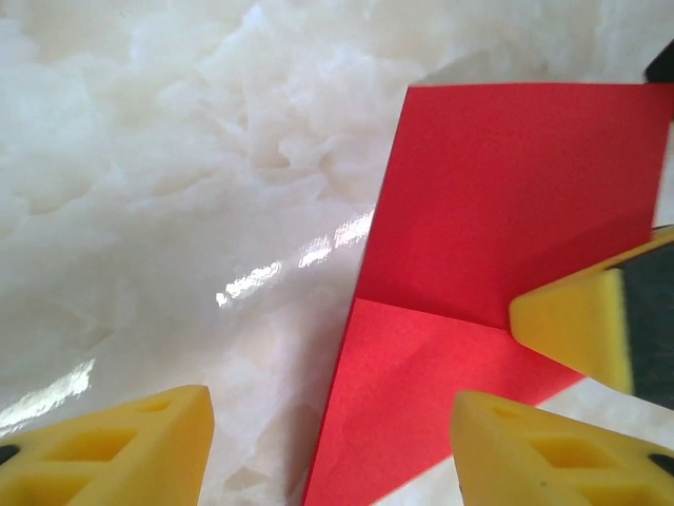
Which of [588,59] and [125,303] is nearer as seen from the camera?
[125,303]

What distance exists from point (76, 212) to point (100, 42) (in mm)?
59

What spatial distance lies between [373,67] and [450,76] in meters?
0.040

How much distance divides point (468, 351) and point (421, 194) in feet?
0.208

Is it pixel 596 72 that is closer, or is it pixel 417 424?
pixel 417 424

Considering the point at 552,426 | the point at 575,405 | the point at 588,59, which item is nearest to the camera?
the point at 552,426

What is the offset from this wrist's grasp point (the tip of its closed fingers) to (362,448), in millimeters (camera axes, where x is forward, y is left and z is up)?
(57, -11, -36)

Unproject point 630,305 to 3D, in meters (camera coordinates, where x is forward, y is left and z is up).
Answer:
(0.104, -0.076, -0.012)

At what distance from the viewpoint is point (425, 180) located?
168 mm

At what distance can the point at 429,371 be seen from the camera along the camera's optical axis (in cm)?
14.7

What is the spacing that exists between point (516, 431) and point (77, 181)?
14.2 cm

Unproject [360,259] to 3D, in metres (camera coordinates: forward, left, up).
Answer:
(0.168, -0.012, -0.001)

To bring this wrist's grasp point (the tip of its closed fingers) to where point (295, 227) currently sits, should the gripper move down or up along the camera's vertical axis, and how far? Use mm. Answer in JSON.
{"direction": "up", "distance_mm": 46}

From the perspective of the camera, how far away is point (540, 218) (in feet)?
0.470

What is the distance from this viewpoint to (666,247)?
4.01 inches

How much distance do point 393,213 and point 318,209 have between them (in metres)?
0.031

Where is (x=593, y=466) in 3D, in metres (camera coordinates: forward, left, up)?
(0.067, -0.043, -0.034)

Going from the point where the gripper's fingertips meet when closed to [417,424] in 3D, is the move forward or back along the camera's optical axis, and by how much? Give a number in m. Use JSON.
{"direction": "forward", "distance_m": 0.053}

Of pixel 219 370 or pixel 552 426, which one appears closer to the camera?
pixel 552 426

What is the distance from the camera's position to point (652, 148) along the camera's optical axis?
0.136 meters

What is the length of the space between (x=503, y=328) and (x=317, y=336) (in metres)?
0.067

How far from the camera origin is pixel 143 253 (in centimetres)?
14.0

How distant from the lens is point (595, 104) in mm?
148

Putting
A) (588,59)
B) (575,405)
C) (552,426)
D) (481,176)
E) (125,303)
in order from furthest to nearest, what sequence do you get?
(588,59), (575,405), (481,176), (125,303), (552,426)

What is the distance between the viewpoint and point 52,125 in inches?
5.25

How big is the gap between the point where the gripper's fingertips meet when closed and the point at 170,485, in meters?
0.037

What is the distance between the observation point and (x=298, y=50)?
16.6 centimetres
